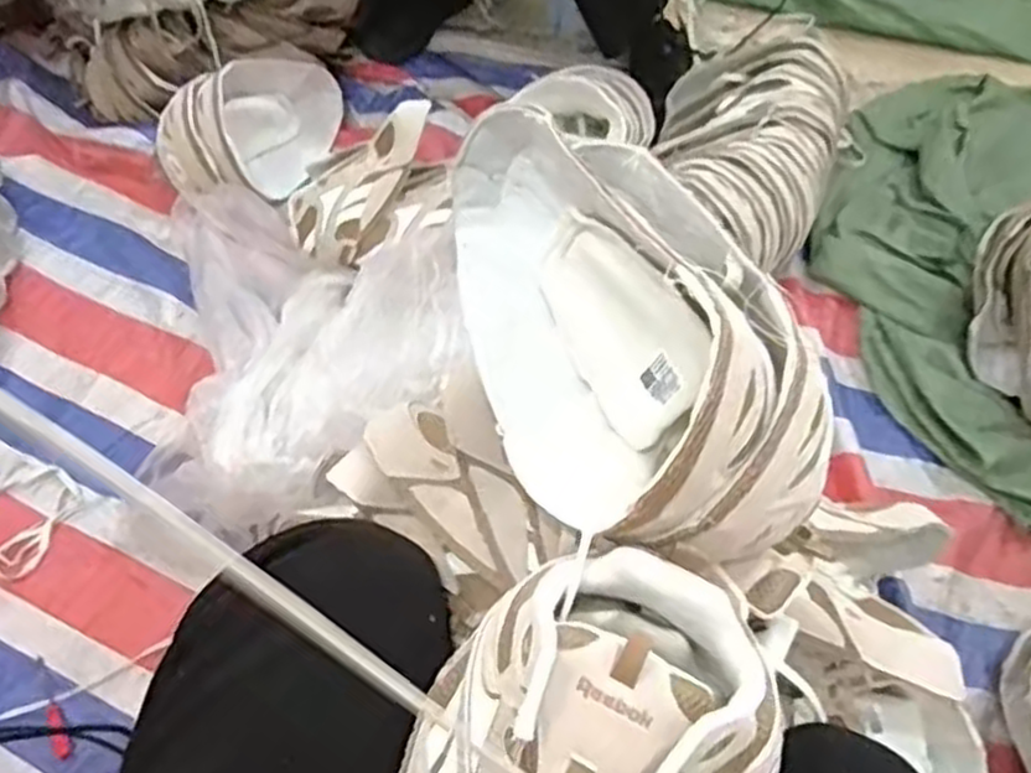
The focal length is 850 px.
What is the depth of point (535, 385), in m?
0.39
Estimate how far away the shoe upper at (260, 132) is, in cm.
114.5
